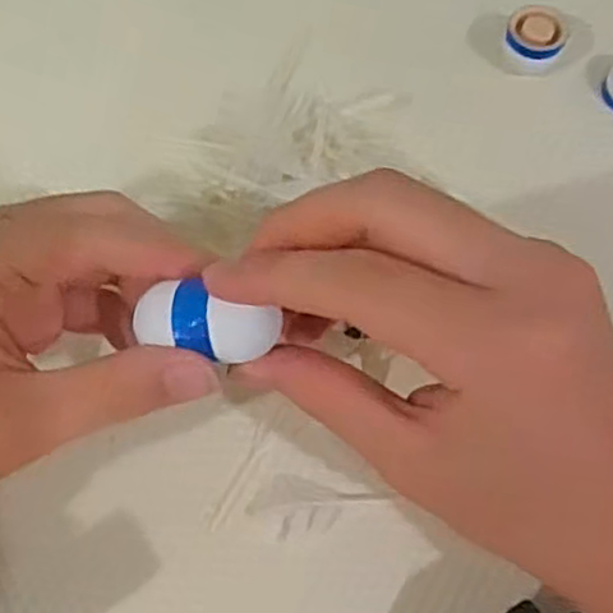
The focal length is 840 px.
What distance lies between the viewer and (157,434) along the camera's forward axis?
33.8 cm

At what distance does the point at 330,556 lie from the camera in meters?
0.33

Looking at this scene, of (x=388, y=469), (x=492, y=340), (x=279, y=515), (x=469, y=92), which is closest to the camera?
(x=492, y=340)

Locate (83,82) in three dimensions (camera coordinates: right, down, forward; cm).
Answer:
(-11.9, -11.9, 44.5)

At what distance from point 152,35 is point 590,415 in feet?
1.11

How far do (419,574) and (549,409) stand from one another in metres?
0.14

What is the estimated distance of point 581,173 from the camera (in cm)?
39.1

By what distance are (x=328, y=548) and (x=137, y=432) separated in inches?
3.56

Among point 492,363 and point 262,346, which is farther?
point 262,346

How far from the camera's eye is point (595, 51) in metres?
0.41

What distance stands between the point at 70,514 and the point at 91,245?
0.430 feet

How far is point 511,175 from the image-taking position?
15.34 inches

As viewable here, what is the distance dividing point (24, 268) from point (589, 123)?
27.3 centimetres

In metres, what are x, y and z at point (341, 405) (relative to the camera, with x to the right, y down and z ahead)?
(0.010, 0.029, 0.247)

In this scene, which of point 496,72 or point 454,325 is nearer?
point 454,325

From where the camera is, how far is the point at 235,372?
0.26 meters

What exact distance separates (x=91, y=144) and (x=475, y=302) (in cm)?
29.2

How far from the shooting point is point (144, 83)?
0.46 m

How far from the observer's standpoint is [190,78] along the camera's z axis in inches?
18.16

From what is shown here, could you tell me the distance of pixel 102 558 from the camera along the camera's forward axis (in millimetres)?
321

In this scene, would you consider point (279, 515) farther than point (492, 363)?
Yes

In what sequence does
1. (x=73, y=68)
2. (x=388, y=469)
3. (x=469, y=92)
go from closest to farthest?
(x=388, y=469) → (x=469, y=92) → (x=73, y=68)

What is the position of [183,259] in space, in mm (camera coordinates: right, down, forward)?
(-38, -14, 257)
